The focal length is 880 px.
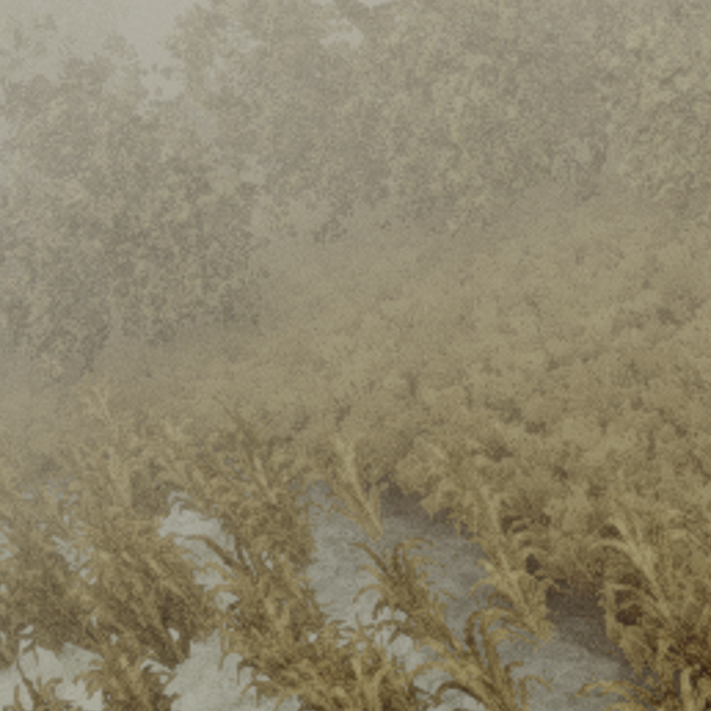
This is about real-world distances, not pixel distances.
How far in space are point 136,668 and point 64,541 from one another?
494cm

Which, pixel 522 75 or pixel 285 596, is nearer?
pixel 285 596

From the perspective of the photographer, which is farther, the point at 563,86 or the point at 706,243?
the point at 563,86

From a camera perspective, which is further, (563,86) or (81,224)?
(81,224)

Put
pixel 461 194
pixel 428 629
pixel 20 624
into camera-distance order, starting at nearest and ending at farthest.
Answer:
1. pixel 428 629
2. pixel 20 624
3. pixel 461 194

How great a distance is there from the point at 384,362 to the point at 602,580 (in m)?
5.78

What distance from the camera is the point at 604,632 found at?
27.8 feet

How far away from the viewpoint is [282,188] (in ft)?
64.4

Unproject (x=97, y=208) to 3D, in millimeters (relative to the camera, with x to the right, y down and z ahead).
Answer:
(-4802, -2789, 15995)

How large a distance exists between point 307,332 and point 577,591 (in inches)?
351

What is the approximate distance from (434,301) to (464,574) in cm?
610

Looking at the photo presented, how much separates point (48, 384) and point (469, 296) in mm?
9361

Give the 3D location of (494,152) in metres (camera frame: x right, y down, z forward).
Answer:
(2.44, -3.65, 15.49)

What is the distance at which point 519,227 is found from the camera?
16.5m

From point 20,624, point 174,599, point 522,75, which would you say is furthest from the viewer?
point 522,75

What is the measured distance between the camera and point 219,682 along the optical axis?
10261 millimetres

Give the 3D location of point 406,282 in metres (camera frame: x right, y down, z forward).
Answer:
(0.93, -1.44, 16.52)

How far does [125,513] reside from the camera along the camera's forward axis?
11.7m

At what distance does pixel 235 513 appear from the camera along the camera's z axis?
11363 mm

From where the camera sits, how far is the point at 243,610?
8457mm

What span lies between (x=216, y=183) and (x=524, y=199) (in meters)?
6.10

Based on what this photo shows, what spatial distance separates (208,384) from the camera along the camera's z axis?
15.9m

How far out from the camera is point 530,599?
27.8 ft
